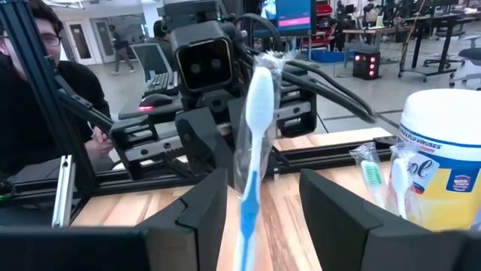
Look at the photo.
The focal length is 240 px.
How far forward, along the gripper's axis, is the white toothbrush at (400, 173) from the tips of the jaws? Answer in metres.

0.105 m

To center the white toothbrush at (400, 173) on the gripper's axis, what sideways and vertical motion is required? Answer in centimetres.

14.0 cm right; 5.7 cm down

